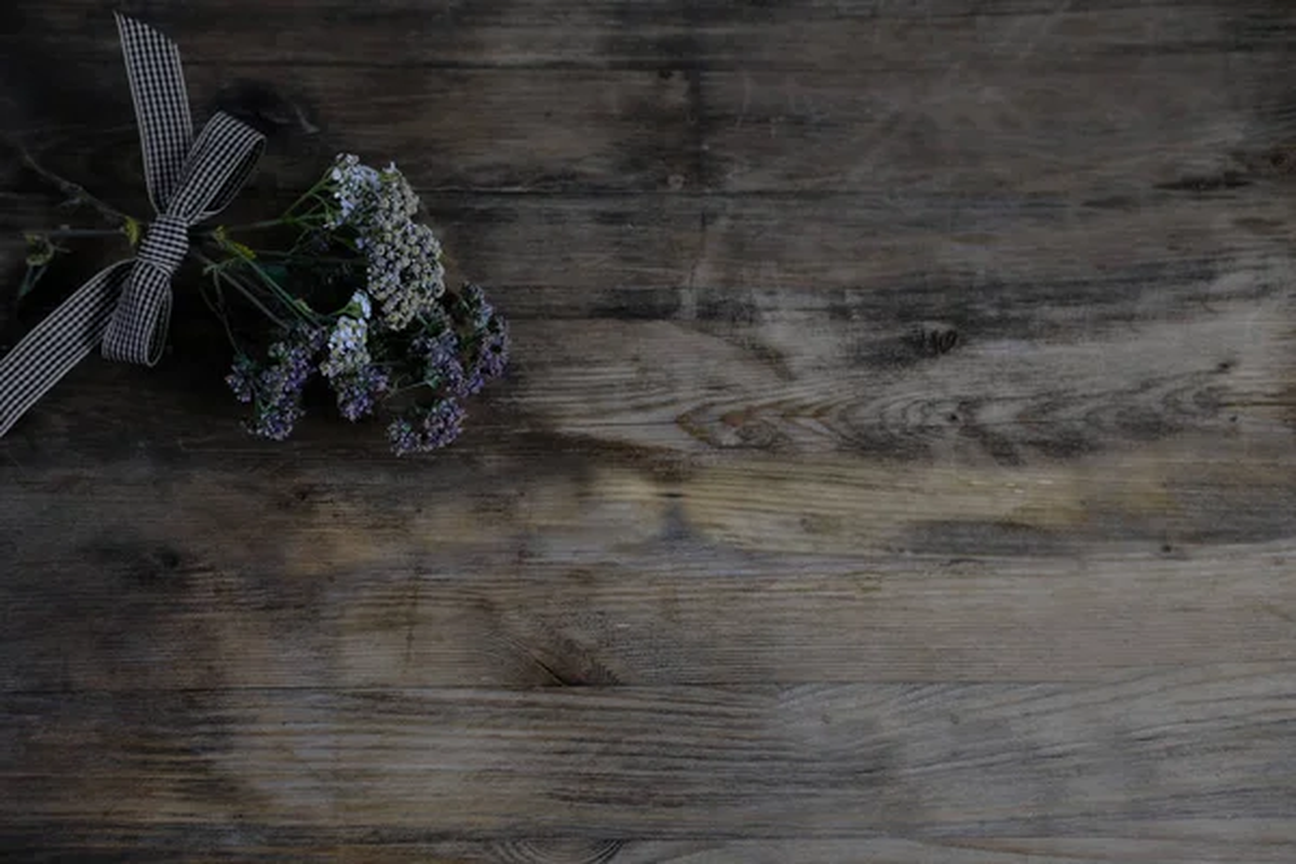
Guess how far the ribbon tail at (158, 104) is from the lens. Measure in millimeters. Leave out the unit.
605

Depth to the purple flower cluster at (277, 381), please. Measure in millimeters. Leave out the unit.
592

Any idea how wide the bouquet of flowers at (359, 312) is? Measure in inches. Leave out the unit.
3.3

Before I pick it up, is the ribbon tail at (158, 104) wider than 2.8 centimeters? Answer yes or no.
no

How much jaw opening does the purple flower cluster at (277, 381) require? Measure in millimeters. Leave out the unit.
23

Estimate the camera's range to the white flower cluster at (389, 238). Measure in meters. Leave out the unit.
0.584

